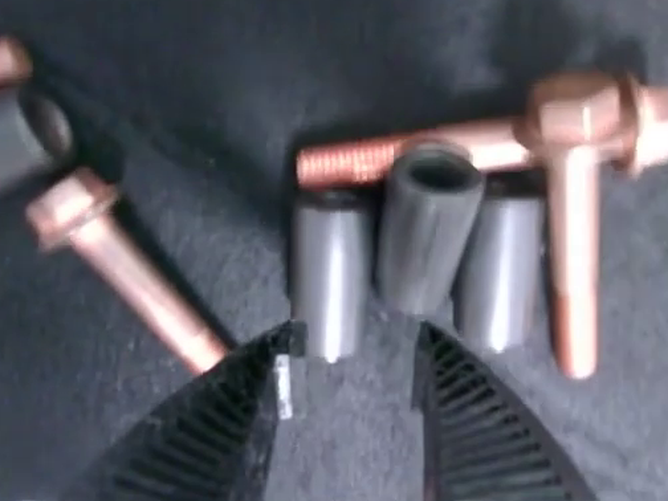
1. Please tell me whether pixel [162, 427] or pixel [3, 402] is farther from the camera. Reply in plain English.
I think pixel [3, 402].
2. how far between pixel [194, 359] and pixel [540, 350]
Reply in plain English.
About 84 millimetres.
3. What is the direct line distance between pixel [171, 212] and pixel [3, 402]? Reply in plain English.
I'd say 73 millimetres.
